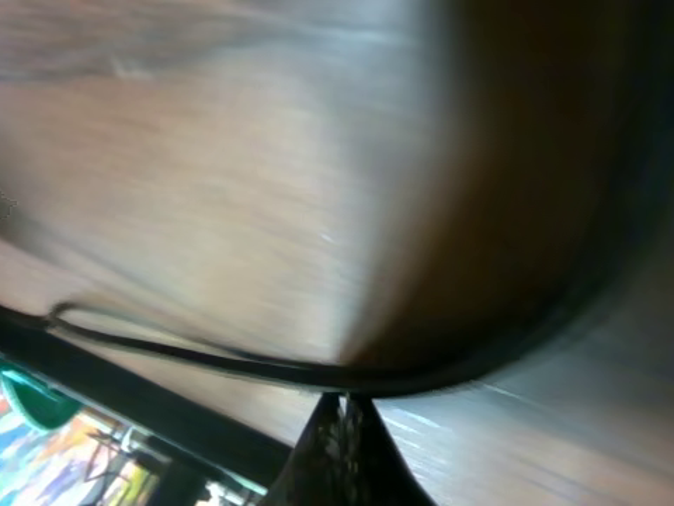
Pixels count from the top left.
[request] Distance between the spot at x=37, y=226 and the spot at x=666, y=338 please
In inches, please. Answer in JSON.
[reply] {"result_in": 4.5}
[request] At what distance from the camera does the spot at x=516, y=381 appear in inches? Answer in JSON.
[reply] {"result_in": 2.5}
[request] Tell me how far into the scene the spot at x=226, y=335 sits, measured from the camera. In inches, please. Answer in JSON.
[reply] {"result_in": 4.2}
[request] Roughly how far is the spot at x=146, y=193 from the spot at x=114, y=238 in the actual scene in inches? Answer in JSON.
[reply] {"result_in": 1.0}
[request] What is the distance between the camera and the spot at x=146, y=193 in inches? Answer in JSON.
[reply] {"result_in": 2.5}
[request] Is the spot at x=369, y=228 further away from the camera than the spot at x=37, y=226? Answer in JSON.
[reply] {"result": false}
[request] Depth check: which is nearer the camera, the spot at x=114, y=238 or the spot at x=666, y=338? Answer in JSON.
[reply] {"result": "spot at x=666, y=338"}
